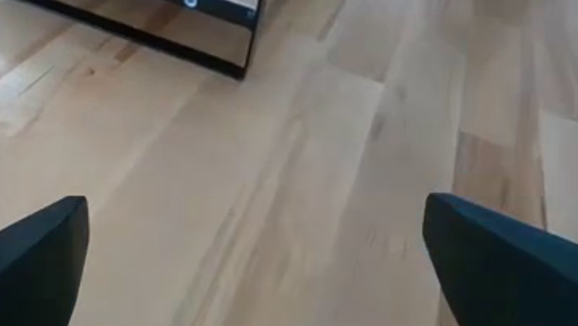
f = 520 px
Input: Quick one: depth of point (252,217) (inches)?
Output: About 8.6 inches.
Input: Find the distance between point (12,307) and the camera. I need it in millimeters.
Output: About 71 millimeters from the camera.
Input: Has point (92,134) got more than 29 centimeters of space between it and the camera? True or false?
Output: false
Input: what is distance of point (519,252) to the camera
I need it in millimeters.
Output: Around 85 millimeters.
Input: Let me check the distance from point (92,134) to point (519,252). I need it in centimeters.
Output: 19.3 centimeters or so.
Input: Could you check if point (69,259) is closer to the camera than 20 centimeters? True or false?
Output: true
